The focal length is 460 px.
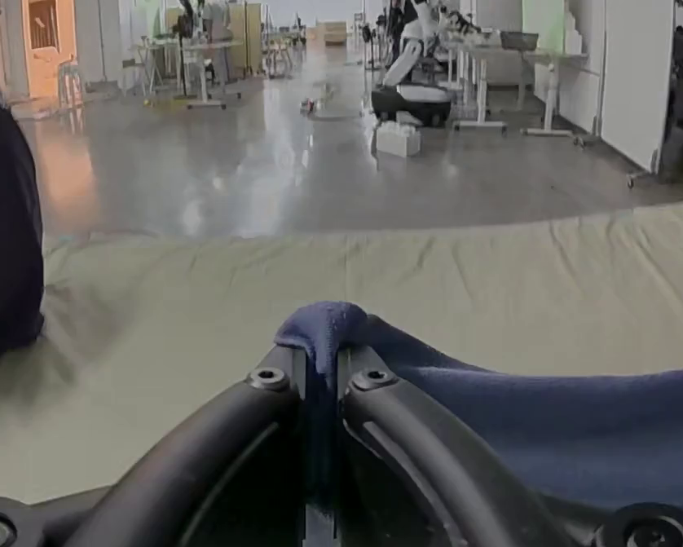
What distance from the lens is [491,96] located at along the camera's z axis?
4.99 m

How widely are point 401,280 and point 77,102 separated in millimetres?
6432

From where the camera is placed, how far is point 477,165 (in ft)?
9.88

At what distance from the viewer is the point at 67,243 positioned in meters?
0.99

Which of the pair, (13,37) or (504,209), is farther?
(13,37)

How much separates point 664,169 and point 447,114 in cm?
191.9

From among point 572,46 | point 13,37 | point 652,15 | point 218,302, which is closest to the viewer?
point 218,302

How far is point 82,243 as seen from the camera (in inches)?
39.36

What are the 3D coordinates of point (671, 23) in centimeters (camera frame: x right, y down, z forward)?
(198.4, -130.4, 199.8)

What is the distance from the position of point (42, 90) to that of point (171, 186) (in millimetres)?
5217

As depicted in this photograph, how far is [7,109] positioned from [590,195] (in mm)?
2739

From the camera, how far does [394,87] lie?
3796 mm

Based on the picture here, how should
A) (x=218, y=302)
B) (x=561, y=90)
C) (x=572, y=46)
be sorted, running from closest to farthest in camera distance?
(x=218, y=302), (x=572, y=46), (x=561, y=90)

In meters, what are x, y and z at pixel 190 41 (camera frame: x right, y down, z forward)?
(-1.982, -2.932, 5.243)

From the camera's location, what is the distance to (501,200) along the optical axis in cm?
245.5

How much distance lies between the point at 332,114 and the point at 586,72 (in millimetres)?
2482

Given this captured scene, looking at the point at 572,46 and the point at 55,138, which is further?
the point at 55,138

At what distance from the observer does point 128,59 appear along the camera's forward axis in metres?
5.82

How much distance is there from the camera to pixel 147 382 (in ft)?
2.06

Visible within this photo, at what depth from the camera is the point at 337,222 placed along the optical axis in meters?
2.30

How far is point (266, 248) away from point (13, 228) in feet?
1.71

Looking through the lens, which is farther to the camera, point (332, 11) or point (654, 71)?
point (332, 11)

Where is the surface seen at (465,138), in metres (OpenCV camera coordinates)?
(1.032, -1.066, 3.609)
